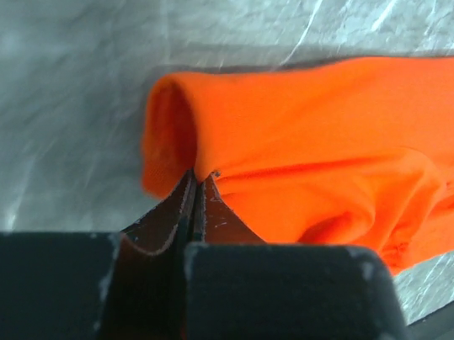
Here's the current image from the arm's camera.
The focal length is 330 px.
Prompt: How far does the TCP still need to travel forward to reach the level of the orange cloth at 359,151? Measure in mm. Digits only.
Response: 53

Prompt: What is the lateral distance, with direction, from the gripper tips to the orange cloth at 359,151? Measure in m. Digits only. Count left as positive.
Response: -0.10

